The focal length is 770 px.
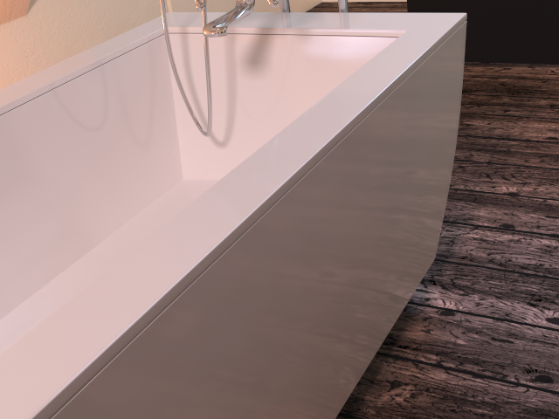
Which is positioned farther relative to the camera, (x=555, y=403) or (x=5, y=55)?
(x=5, y=55)

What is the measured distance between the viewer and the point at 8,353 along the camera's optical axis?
2.51ft

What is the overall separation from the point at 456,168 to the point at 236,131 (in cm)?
93

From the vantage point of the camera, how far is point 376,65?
4.74ft

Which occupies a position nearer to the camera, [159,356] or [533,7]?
[159,356]

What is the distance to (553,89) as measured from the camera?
10.1 feet

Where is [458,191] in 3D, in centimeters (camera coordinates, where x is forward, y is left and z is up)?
(239, -55, 6)

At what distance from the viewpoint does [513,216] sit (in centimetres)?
221

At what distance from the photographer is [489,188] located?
2.38 m

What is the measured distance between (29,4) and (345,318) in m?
1.96

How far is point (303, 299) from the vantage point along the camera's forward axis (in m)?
1.16

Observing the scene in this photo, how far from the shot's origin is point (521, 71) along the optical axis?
10.8 ft

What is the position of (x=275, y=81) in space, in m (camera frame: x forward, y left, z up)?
(1.82, 0.01, 0.30)

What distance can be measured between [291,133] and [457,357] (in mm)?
776

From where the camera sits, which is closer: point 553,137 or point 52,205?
point 52,205

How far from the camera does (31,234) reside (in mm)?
1583

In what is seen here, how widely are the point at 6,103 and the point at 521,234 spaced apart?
1372 mm

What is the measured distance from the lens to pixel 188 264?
2.87 feet

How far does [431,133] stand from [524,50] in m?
1.98

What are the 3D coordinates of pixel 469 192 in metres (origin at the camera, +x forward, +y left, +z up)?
(2.37, -0.58, 0.05)

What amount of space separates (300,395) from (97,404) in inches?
21.0

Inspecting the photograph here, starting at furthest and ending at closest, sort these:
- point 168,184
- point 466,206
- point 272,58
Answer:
1. point 466,206
2. point 168,184
3. point 272,58

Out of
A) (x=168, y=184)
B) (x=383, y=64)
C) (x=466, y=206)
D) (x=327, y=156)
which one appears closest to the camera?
(x=327, y=156)
